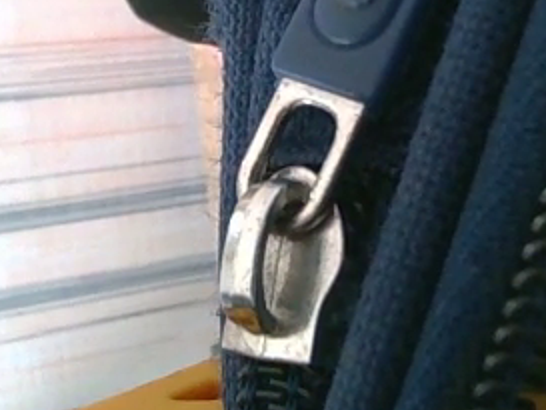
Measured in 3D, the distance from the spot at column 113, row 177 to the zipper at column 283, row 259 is 675 millimetres.
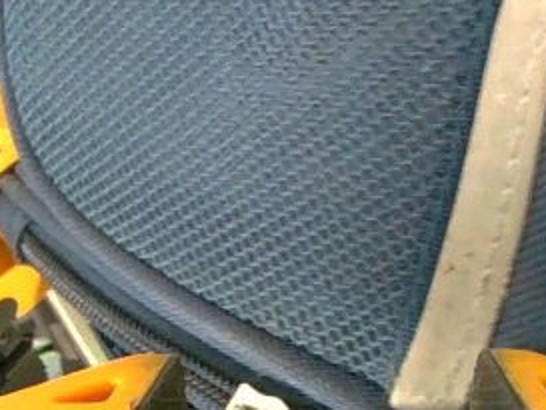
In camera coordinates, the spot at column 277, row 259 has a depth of 109 millimetres.
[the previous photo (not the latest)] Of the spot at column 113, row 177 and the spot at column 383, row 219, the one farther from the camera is the spot at column 113, row 177.
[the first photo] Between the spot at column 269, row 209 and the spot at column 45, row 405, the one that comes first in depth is the spot at column 269, row 209.
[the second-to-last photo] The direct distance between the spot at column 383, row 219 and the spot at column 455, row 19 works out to 17 millimetres.
